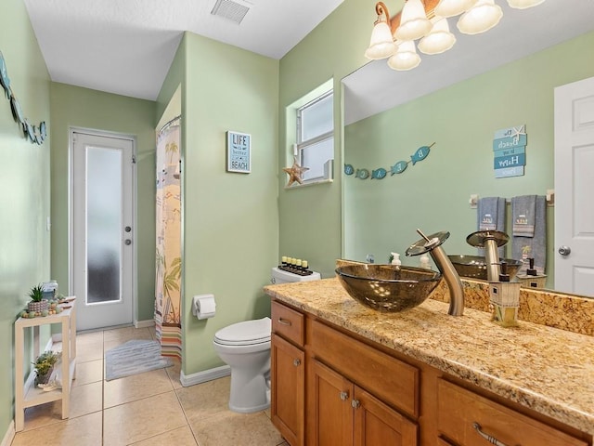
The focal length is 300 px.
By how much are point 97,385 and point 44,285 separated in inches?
32.8

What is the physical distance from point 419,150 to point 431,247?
0.56m

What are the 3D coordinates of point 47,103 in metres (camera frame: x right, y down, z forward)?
(-2.39, -1.14, 2.91)

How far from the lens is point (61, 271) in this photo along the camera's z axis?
125 inches

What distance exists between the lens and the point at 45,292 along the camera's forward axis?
6.81ft

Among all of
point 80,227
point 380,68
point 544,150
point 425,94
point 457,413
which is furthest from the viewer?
point 80,227

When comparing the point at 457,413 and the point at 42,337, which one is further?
the point at 42,337

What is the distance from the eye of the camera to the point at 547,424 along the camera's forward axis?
60 cm

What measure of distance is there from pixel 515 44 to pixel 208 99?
1.97 metres

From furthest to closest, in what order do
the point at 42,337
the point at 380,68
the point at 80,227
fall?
1. the point at 80,227
2. the point at 42,337
3. the point at 380,68

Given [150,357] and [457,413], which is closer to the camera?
[457,413]

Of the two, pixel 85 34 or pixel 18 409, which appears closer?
pixel 18 409

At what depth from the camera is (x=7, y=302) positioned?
1.63m

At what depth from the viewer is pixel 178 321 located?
2500 mm

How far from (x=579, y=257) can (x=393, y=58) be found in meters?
1.19

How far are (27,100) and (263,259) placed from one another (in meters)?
2.01

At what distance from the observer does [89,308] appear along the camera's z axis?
340 centimetres

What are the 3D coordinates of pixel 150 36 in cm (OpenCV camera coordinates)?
(-114, -145, 237)

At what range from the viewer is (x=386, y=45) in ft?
4.90

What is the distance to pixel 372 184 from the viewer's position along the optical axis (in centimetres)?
173

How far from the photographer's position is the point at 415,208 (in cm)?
146

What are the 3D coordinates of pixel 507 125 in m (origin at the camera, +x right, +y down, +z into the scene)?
(0.76, -0.35, 1.10)

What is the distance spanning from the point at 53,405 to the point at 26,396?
0.24 m
